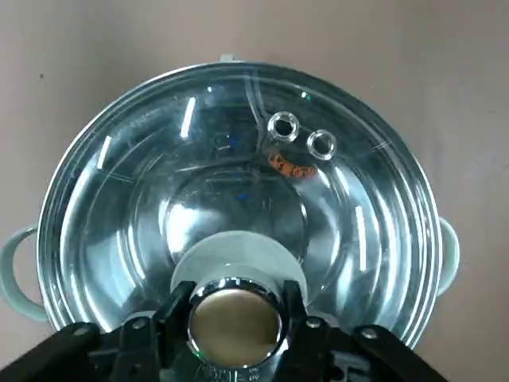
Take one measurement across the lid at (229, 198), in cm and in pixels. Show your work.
Actual span: about 22.5 cm
Endpoints: (49, 190), (435, 209)
Apparent span = sqrt((435 - 49)^2 + (209 - 190)^2) = 386 px
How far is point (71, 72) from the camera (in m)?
0.294
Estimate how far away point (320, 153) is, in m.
0.214
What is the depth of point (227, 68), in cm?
17.9
